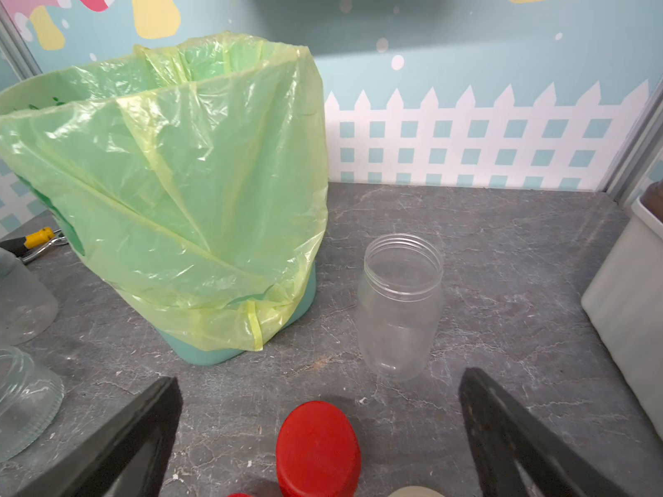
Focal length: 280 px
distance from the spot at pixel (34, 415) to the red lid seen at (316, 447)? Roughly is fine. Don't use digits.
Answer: eleven inches
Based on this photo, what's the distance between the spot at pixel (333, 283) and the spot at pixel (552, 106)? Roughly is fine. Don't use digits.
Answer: nineteen inches
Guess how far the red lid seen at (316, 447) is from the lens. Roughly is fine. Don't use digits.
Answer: nine inches
